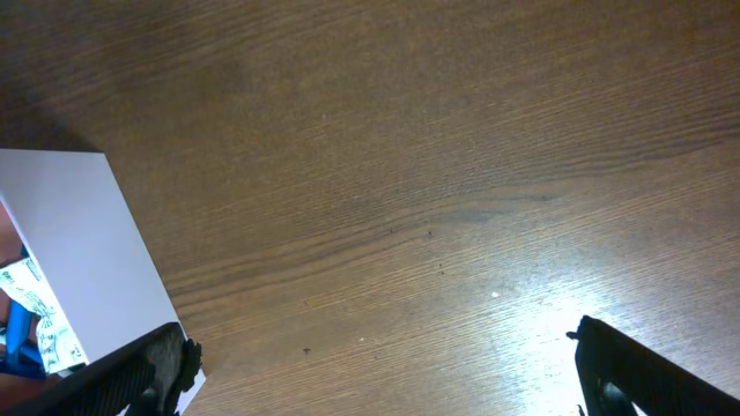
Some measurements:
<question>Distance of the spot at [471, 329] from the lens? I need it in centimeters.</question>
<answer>29.6 cm</answer>
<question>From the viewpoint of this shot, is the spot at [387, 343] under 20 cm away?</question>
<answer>no</answer>
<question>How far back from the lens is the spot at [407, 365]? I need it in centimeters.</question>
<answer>29.8 cm</answer>
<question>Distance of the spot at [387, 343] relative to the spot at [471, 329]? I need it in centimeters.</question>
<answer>6.7 cm</answer>
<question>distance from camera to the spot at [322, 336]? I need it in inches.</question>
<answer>11.6 in</answer>
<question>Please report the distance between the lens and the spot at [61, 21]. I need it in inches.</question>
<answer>10.4 in</answer>
